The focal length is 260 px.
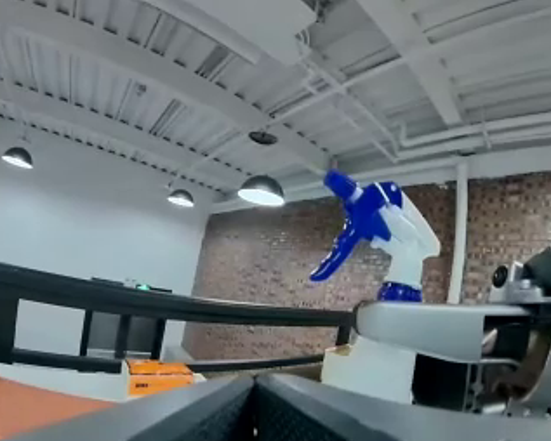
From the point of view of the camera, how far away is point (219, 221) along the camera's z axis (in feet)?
19.373

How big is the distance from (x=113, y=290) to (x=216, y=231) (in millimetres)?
5329

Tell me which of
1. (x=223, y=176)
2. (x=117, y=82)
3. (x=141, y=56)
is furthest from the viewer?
(x=223, y=176)

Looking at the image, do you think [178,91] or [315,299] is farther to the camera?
[315,299]

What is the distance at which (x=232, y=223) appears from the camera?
556.5cm

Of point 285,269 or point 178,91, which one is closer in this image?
point 178,91

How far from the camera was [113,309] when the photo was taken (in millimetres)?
669

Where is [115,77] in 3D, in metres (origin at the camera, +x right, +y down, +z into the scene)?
(-1.919, -1.804, 2.722)

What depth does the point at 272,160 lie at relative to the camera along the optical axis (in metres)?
4.497

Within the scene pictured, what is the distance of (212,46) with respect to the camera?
7.500 feet

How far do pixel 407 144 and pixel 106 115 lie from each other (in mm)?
4215

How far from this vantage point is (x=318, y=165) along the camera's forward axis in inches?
150.49

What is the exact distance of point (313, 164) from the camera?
375.6 centimetres

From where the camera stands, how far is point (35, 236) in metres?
3.710

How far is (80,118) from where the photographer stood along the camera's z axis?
3288 mm

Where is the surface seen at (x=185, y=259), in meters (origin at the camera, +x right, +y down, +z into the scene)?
(-2.044, 0.873, 5.679)

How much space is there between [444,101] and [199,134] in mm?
3300

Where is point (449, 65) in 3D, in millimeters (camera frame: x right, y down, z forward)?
(1574, -1429, 2006)

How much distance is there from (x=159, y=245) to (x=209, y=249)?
115.8cm

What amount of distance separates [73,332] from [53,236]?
2031 millimetres

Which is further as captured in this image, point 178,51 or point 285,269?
point 285,269

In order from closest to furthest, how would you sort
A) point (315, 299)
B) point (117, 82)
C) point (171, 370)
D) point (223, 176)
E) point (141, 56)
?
point (171, 370)
point (141, 56)
point (117, 82)
point (315, 299)
point (223, 176)

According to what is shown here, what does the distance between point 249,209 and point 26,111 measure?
4175mm
